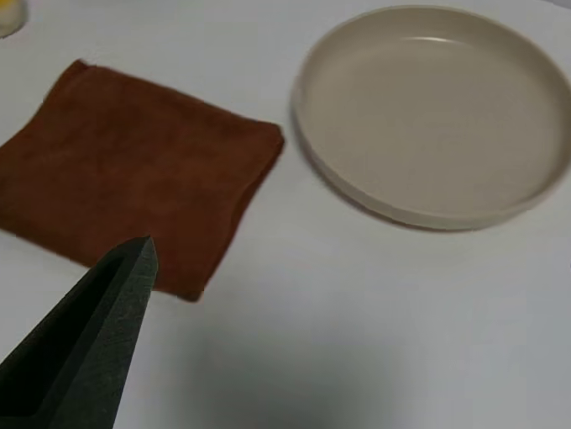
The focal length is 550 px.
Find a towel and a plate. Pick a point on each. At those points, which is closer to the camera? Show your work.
Towel: pixel (133, 162), depth ≈ 38.8 cm
Plate: pixel (436, 108), depth ≈ 44.5 cm
Compare the depths: 38.8 < 44.5
Closer: towel
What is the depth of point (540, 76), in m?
0.45
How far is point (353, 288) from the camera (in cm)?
36.2
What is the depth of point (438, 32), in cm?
47.7
